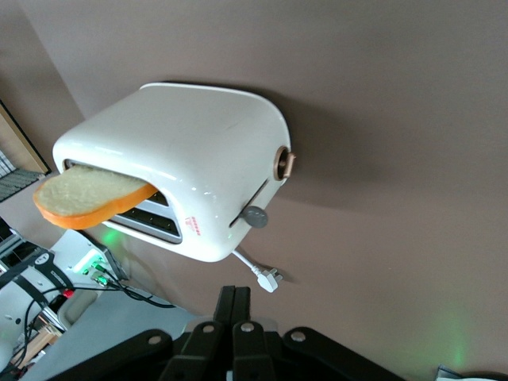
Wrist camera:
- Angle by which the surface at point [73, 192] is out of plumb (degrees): 3 degrees
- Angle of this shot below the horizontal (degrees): 42 degrees
